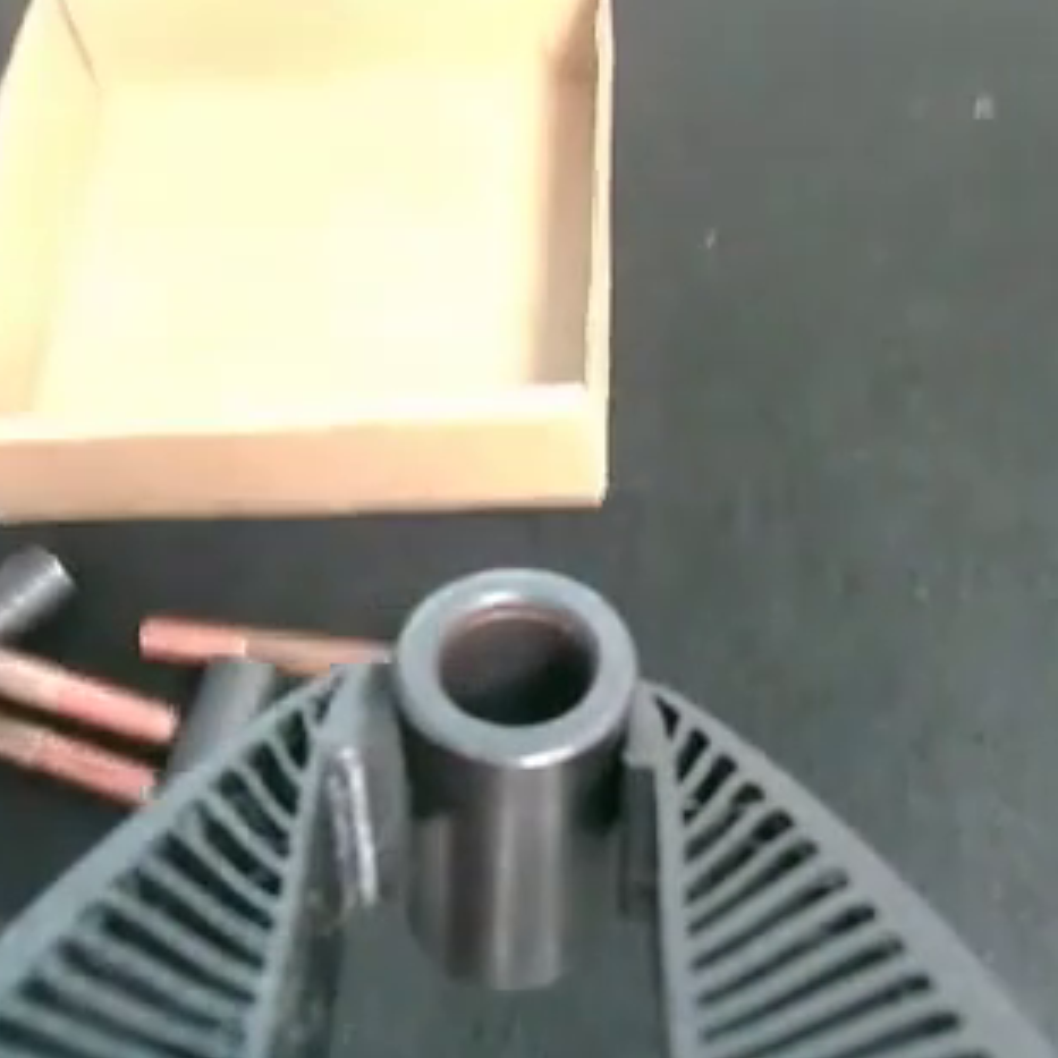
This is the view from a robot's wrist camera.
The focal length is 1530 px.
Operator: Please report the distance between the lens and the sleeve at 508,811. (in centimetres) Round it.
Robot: 12 centimetres.
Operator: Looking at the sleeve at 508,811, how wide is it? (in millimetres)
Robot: 17 millimetres.
